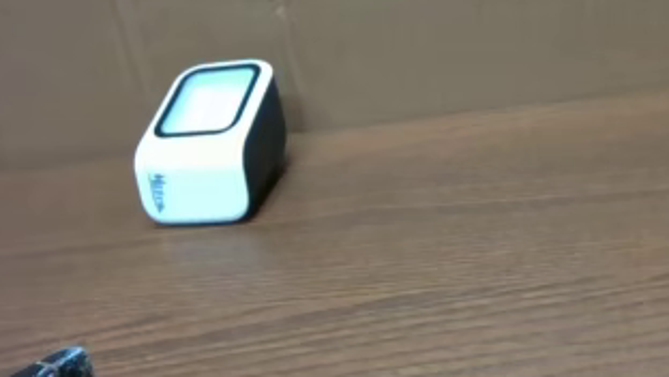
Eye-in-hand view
line length pixel x=404, y=245 to pixel x=99, y=50 (cm): 37.6
lens-to-pixel x=513, y=88 distance (cm): 61.1
camera depth of pixel x=99, y=50 (cm): 67.3
pixel x=266, y=300 camera depth (cm): 44.6
Euclidean distance pixel x=170, y=106 to pixel x=266, y=300 (cm): 20.2
depth to pixel x=198, y=283 (cm): 47.9
camera range to pixel x=86, y=322 (cm): 47.1
estimated depth of pixel x=170, y=106 (cm): 56.9
